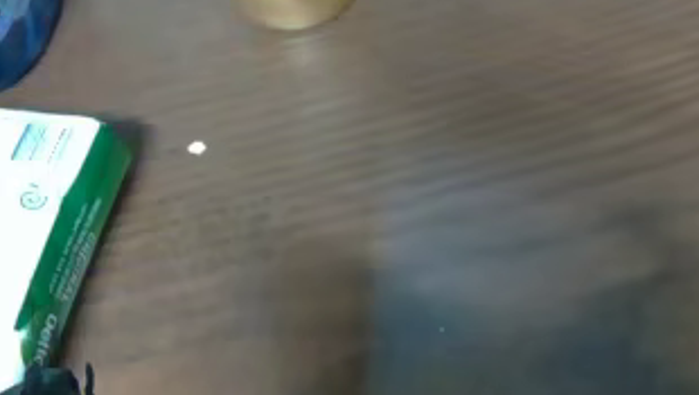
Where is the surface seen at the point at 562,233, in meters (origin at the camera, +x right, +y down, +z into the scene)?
(0.061, 0.010, 0.204)

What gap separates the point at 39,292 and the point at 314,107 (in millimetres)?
95

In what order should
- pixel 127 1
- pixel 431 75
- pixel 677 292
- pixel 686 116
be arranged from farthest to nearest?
pixel 127 1 → pixel 431 75 → pixel 686 116 → pixel 677 292

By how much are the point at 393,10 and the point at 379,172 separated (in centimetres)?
6.5

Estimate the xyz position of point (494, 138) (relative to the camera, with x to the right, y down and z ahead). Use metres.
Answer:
(0.045, -0.018, 0.222)

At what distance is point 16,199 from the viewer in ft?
0.670

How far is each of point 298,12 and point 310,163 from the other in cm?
5.4

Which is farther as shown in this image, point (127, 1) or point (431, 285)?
point (127, 1)

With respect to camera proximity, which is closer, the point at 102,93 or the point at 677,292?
the point at 677,292

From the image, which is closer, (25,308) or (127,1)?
(25,308)

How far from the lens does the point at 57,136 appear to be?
21.3 centimetres

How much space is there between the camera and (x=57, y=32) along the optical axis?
0.895ft

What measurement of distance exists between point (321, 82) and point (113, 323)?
9.6 centimetres

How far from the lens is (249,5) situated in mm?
248

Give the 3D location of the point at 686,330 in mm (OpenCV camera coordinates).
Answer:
(89, 35, 185)

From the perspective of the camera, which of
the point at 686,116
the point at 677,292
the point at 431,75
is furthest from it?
the point at 431,75

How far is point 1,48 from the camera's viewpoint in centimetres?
25.3

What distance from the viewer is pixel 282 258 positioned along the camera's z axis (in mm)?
215

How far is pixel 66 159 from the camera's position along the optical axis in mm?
209

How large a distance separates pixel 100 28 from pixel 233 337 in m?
0.130

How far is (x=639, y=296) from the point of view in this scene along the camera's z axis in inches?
7.54

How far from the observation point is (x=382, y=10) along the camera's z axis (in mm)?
254

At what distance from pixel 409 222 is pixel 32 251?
9.9 cm
